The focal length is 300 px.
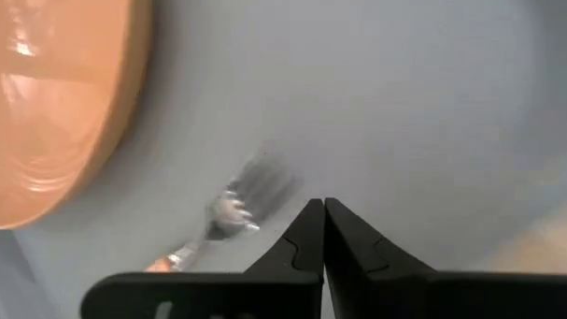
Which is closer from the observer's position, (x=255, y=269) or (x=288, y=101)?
(x=255, y=269)

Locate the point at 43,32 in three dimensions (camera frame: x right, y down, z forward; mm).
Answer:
(-170, -90, 219)

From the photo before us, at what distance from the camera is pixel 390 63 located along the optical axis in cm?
12.2

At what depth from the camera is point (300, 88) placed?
14.0cm

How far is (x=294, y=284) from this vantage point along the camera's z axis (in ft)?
0.113

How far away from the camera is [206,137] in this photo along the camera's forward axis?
164 millimetres

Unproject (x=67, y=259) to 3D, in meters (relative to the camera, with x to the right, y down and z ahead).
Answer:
(-0.155, 0.072, 0.221)

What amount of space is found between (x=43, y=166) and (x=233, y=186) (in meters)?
0.156

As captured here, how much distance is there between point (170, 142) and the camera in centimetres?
17.6

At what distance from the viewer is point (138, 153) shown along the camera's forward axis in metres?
0.187

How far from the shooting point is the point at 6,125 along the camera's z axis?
0.780ft

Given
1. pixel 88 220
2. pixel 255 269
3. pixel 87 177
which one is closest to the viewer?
pixel 255 269

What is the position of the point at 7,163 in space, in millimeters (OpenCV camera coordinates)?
(-204, 3, 229)

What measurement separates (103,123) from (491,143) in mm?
174

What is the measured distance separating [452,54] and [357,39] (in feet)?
0.125

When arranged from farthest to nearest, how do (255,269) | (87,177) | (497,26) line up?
1. (87,177)
2. (497,26)
3. (255,269)

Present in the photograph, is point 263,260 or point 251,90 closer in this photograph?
point 263,260

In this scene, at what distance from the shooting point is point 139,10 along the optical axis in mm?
156

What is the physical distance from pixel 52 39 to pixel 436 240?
0.877 feet

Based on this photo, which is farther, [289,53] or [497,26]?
[289,53]

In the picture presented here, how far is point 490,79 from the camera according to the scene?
107 mm

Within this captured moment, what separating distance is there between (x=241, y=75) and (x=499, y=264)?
137 mm
